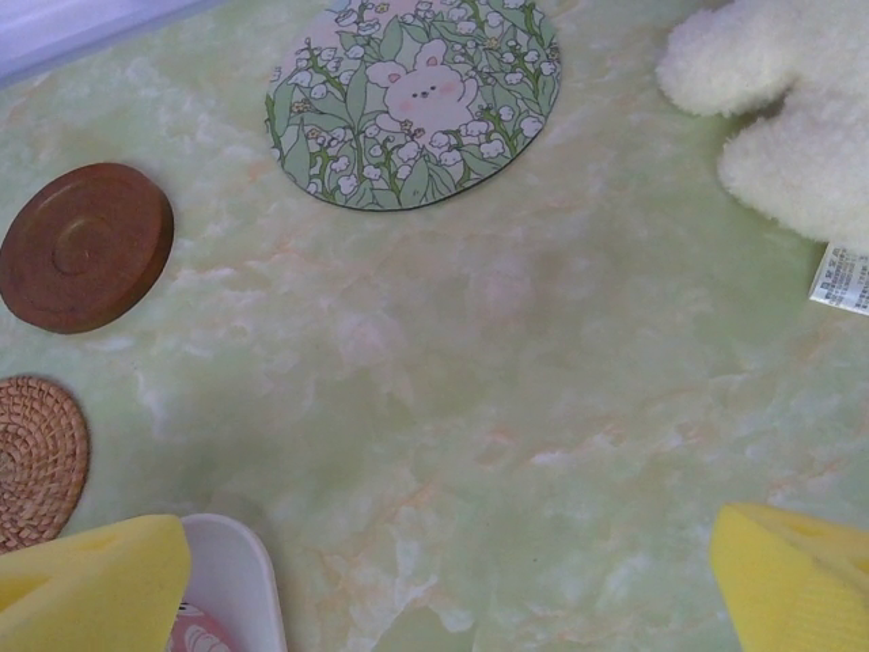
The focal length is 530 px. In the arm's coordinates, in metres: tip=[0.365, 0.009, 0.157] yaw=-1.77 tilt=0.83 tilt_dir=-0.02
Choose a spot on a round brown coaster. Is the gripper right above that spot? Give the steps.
Round brown coaster: at (86, 247)
Spot straight below the gripper: (513, 535)
Gap right in the image ≈ -0.240 m
Gap up in the image ≈ 0.164 m
Image right, in the arm's axes = (cos(yaw), sin(yaw)) = (cos(-1.77), sin(-1.77)) = (-0.198, -0.980)
Image up, in the arm's axes = (-sin(yaw), cos(yaw)) = (0.980, -0.198)
Move = gap right × image right + gap up × image up = -0.240 × (-0.198, -0.980) + 0.164 × (0.980, -0.198) = (0.208, 0.203) m
Goal = tip + move = (0.365, 0.009) + (0.208, 0.203) = (0.573, 0.212) m
Length of the move = √(0.208² + 0.203²) = 0.291 m
Lined up (within 0.02 m)? 0.291 ≥ 0.02, so no
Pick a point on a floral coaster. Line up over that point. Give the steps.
Floral coaster: at (402, 101)
Spot straight below the gripper: (513, 535)
Gap right in the image ≈ -0.048 m
Gap up in the image ≈ 0.241 m
Image right, in the arm's axes = (cos(yaw), sin(yaw)) = (cos(-1.77), sin(-1.77)) = (-0.198, -0.980)
Image up, in the arm's axes = (-sin(yaw), cos(yaw)) = (0.980, -0.198)
Move = gap right × image right + gap up × image up = -0.048 × (-0.198, -0.980) + 0.241 × (0.980, -0.198) = (0.246, -0.001) m
Goal = tip + move = (0.365, 0.009) + (0.246, -0.001) = (0.611, 0.008) m
Length of the move = √(0.246² + (-0.001)²) = 0.246 m
Lined up before the move (within 0.02 m)? 0.246 ≥ 0.02, so no
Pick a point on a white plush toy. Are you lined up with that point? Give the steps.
White plush toy: at (737, 57)
Spot straight below the gripper: (513, 535)
Gap right in the image ≈ 0.115 m
Gap up in the image ≈ 0.192 m
Image right, in the arm's axes = (cos(yaw), sin(yaw)) = (cos(-1.77), sin(-1.77)) = (-0.198, -0.980)
Image up, in the arm's axes = (-sin(yaw), cos(yaw)) = (0.980, -0.198)
Move = gap right × image right + gap up × image up = 0.115 × (-0.198, -0.980) + 0.192 × (0.980, -0.198) = (0.165, -0.151) m
Goal = tip + move = (0.365, 0.009) + (0.165, -0.151) = (0.530, -0.142) m
Length of the move = √(0.165² + (-0.151)²) = 0.224 m
Lined up (within 0.02 m)? 0.224 ≥ 0.02, so no
